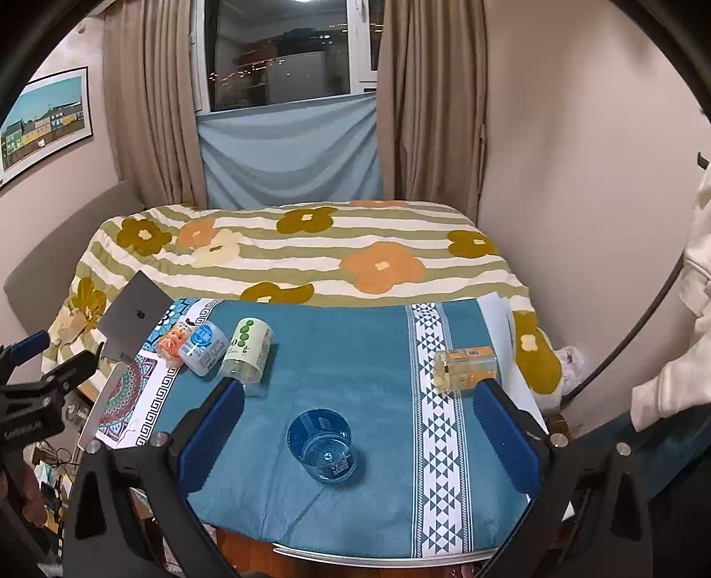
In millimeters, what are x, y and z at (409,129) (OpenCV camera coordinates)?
(276, -906, 1198)

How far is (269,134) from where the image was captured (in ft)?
4.291

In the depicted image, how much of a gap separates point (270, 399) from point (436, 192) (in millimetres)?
1419

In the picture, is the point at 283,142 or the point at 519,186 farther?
the point at 283,142

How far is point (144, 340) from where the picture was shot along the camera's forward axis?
655 millimetres

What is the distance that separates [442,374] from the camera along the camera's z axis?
1.110 feet

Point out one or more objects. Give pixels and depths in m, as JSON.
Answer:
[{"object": "blue translucent cup", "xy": [321, 446], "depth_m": 0.305}]

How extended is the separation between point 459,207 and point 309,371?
137.0 centimetres

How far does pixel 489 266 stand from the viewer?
2.770ft

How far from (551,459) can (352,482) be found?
0.284 m

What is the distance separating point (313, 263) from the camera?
3.115ft

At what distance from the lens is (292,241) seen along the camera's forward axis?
1.052 meters

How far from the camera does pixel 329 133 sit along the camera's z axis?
132.8 centimetres

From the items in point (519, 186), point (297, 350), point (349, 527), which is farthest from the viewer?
point (519, 186)

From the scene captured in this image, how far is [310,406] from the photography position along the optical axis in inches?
14.19

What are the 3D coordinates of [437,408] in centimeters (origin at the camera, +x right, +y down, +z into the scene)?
(11.2, 14.6, 34.9)

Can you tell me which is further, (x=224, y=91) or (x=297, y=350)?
(x=224, y=91)

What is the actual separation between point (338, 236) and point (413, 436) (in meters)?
0.875
